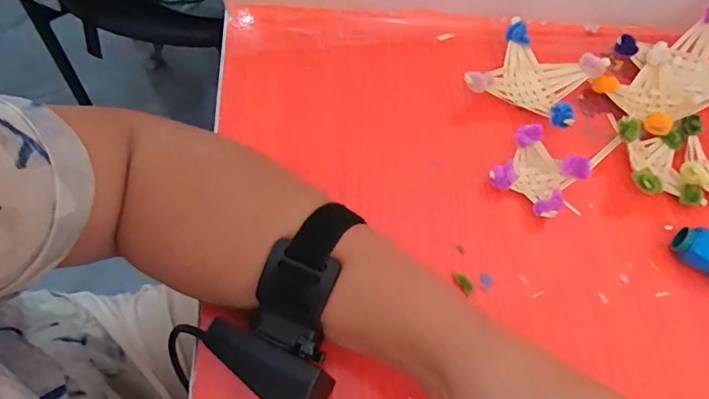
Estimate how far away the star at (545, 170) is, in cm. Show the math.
Endpoints: (504, 163), (578, 213)
Physical span: about 6.4 cm
Apparent span = sqrt((578 - 504)^2 + (213 - 163)^2) = 89 px
Focal length: about 470 px
Depth = focal length * physical span / apparent span = 470 * 6.4 / 89 = 33.8 cm
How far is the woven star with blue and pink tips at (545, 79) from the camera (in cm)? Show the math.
Endpoints: (464, 80), (609, 60)
Physical span: about 11.7 cm
Apparent span = sqrt((609 - 464)^2 + (80 - 60)^2) = 146 px
Depth = focal length * physical span / apparent span = 470 * 11.7 / 146 = 37.7 cm
